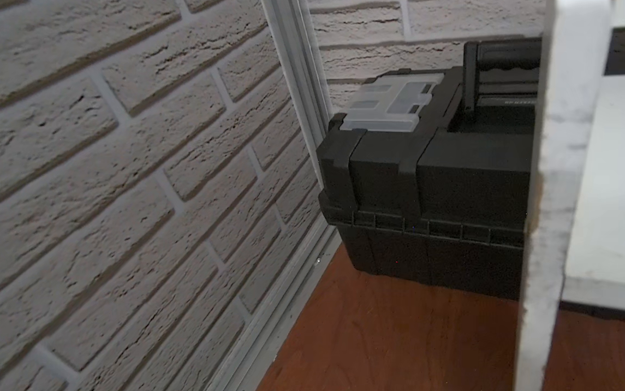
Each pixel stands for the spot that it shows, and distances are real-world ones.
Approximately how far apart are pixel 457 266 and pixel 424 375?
11.2 cm

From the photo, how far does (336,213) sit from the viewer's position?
1.352 feet

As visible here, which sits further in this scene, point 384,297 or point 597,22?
point 384,297

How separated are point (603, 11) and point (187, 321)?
1.505 ft

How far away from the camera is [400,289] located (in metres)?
0.44

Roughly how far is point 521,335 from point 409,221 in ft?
0.78

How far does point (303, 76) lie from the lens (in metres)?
0.55

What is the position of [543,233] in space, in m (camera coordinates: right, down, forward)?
(0.068, 0.010, 0.096)

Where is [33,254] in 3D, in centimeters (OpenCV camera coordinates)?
(-20.4, 4.2, 32.2)

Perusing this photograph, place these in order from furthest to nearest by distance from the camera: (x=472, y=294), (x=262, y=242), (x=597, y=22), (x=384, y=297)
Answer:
(x=262, y=242) > (x=384, y=297) > (x=472, y=294) > (x=597, y=22)

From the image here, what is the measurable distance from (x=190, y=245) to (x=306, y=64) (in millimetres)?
283

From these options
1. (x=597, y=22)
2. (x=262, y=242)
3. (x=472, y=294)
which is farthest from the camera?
(x=262, y=242)

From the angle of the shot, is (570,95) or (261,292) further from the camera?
(261,292)

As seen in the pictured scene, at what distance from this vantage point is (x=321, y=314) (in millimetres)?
452

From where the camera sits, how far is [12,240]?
0.31 meters

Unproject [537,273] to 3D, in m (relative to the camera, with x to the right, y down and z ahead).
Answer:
(0.072, 0.024, 0.106)

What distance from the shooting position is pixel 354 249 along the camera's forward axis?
0.45 m

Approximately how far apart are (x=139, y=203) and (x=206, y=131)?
0.10 meters

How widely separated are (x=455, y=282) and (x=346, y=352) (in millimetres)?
144

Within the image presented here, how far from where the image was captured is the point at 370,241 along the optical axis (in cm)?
42.2

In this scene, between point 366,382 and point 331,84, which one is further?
point 331,84

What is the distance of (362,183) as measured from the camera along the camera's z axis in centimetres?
37.1

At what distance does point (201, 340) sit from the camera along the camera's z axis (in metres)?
0.47
